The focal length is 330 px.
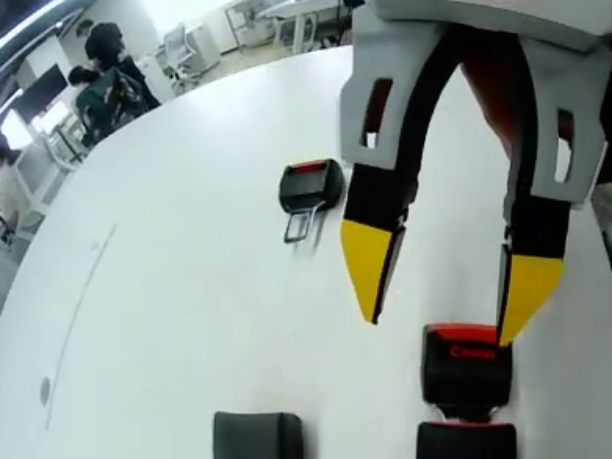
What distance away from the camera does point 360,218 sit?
0.426 feet

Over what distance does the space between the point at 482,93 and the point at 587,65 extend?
5.1 cm

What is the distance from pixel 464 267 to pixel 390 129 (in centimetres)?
13.3

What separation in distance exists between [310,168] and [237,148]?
0.174 meters

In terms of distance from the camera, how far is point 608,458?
0.091m

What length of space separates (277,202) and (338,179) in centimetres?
6.3

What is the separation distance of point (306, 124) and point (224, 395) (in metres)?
0.314

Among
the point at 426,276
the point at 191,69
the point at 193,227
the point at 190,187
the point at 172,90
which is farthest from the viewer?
the point at 191,69

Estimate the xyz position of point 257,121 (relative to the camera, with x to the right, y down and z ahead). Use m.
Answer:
(-0.076, -0.155, 0.459)

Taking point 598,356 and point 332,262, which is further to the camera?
point 332,262

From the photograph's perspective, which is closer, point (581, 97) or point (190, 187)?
point (581, 97)

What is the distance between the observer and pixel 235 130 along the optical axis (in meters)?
0.464

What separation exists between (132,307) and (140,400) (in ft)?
0.336

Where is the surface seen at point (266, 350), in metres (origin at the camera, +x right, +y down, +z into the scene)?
(-0.030, 0.081, 0.220)

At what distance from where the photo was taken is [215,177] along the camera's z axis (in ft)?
1.292

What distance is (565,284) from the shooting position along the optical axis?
17.0cm

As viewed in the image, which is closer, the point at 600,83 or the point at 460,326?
the point at 600,83

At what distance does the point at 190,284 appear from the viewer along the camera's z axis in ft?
0.959

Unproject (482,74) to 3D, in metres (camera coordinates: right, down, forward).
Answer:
(0.068, -0.072, 0.118)

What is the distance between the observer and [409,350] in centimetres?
18.3

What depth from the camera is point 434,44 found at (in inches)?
4.05

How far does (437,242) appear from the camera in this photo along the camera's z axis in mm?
227

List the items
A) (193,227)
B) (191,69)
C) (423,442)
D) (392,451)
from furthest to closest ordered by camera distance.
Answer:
(191,69) > (193,227) > (392,451) > (423,442)
